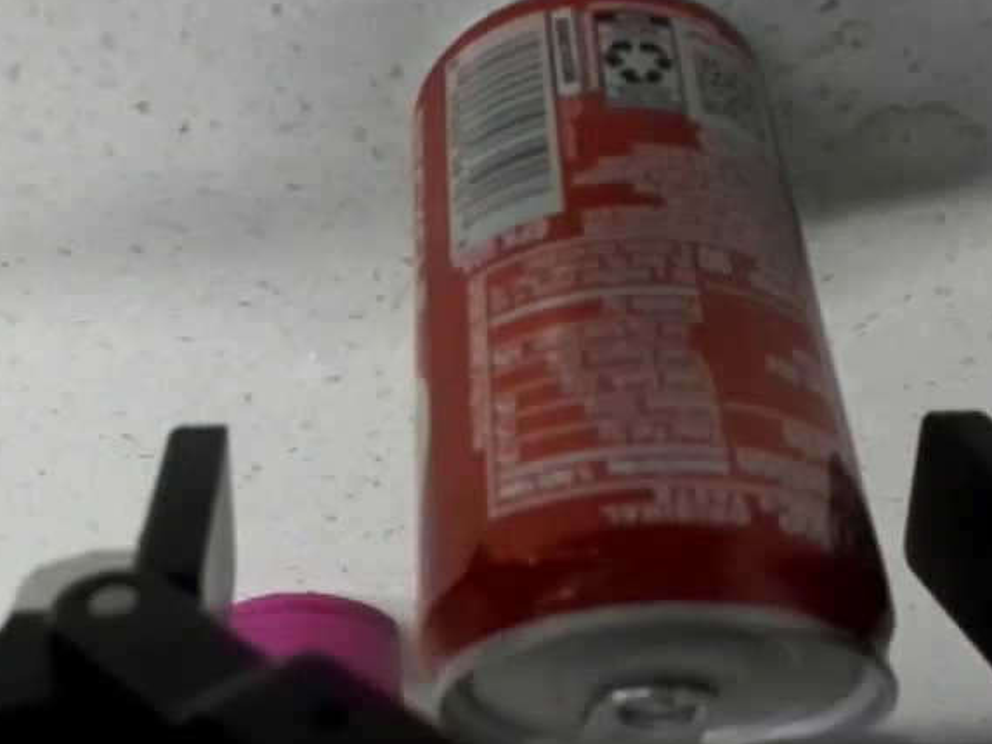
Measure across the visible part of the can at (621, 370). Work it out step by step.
Actual size ≈ 5.3 cm
Opposite edges: (418, 387), (829, 353)
Size in the image = sqrt((829 - 418)^2 + (387 - 353)^2) = 412 px
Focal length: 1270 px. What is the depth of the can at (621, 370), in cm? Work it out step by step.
Distance from the camera = focal length * actual size / size in the image = 1270 * 5.3 / 412 = 16.3 cm
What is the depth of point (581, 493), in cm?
14.2
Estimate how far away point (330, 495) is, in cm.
33.0
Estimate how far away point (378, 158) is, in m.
0.227
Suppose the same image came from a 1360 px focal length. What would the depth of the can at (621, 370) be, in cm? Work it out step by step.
Distance from the camera = focal length * actual size / size in the image = 1360 * 5.3 / 412 = 17.5 cm
